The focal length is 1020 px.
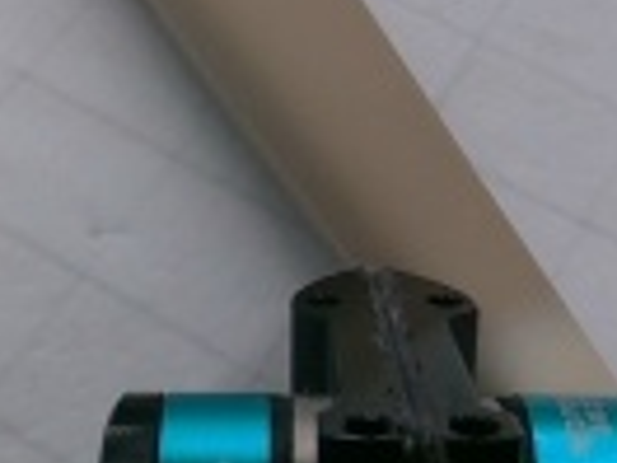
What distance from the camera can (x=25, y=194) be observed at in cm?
12.4

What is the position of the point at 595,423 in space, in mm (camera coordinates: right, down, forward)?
(22, 14, 76)

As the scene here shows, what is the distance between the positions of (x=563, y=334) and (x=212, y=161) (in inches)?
1.93

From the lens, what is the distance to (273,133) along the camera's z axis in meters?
0.12

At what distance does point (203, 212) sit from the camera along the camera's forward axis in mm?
125

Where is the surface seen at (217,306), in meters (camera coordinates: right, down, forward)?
(-0.011, 0.009, 0.118)

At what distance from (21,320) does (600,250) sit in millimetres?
70

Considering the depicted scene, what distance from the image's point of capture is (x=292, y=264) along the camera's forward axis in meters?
0.12

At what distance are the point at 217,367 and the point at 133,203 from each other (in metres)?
0.02

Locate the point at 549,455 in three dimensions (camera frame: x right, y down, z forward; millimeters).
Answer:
(18, 17, 74)

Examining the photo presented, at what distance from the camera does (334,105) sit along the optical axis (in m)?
0.11

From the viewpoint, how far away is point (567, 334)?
10.5 centimetres

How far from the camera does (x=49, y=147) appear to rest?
128 millimetres

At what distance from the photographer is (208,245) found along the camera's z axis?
122 millimetres

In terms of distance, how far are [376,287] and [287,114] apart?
26mm

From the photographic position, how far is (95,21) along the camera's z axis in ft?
0.46
